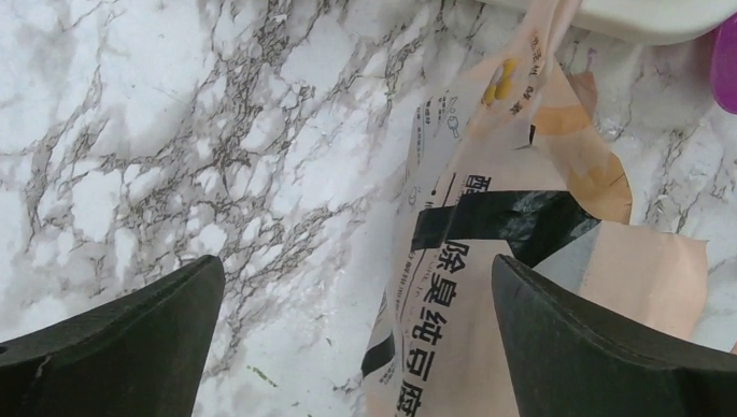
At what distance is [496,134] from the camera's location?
6.83 inches

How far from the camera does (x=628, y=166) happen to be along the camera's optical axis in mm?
318

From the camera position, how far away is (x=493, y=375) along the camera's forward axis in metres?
0.16

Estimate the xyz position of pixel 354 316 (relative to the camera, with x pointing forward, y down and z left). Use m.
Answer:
(0.345, 0.080, 0.010)

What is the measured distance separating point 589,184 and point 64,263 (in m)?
0.38

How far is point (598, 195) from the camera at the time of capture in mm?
224

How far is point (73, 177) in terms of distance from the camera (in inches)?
14.42

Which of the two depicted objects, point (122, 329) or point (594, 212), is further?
point (594, 212)

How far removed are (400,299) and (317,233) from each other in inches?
6.63

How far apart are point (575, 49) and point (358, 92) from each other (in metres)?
0.15

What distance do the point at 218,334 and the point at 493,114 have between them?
275 mm

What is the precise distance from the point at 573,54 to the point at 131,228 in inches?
13.83

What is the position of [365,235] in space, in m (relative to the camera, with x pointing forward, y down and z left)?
(0.341, 0.020, 0.002)

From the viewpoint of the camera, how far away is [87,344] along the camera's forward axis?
0.265 feet

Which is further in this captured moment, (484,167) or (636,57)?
(636,57)

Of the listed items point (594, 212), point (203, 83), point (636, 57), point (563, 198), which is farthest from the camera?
point (203, 83)

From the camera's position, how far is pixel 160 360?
0.11 metres

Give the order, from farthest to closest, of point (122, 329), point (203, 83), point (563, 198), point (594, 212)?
1. point (203, 83)
2. point (594, 212)
3. point (563, 198)
4. point (122, 329)

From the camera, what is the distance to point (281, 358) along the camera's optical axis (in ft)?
1.16

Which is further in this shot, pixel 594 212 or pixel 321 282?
pixel 321 282

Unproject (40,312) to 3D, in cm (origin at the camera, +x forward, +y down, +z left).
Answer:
(37.4, 8.3, 26.1)

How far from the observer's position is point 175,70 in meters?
0.35

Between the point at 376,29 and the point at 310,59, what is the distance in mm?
52
